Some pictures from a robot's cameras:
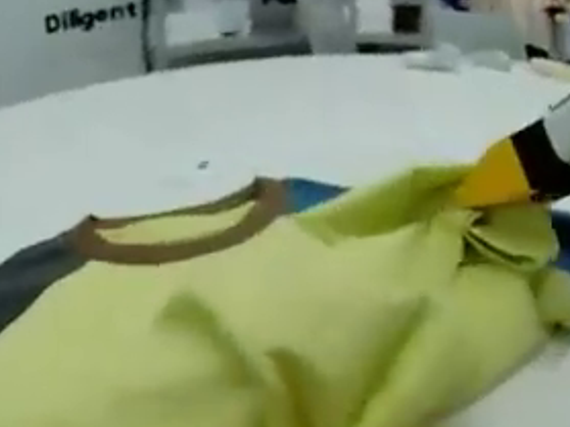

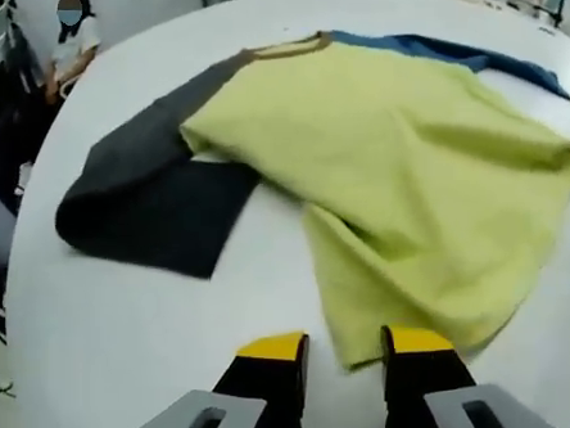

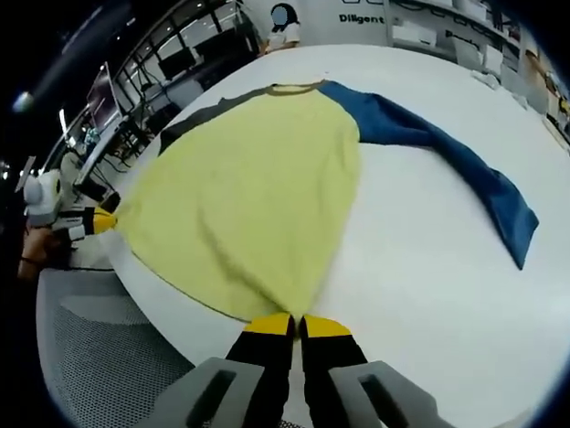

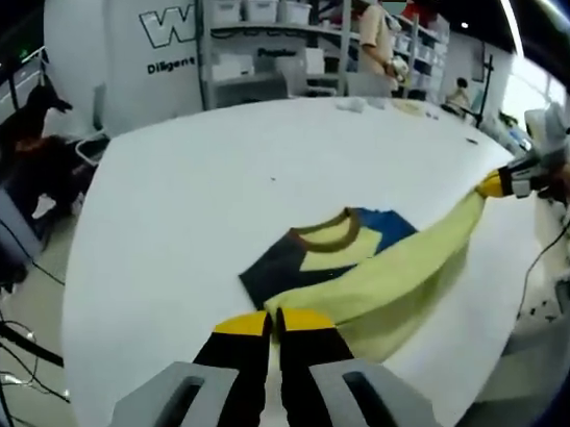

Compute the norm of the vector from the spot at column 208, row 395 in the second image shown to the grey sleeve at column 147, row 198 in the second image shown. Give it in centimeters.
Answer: ~16.5 centimeters
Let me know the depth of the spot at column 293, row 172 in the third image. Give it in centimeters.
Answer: ~21.0 centimeters
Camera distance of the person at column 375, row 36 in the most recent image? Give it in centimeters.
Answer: ~104.3 centimeters
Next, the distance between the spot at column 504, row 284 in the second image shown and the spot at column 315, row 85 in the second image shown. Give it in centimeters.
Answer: ~24.1 centimeters
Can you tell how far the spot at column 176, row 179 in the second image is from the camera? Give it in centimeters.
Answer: ~20.1 centimeters
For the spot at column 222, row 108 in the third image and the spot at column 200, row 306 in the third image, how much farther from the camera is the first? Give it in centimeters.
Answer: ~23.8 centimeters
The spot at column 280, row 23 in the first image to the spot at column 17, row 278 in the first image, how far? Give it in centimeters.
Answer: ~267.4 centimeters
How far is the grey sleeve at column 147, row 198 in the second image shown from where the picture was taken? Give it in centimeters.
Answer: ~19.2 centimeters
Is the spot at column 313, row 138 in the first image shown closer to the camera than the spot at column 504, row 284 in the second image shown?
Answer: no
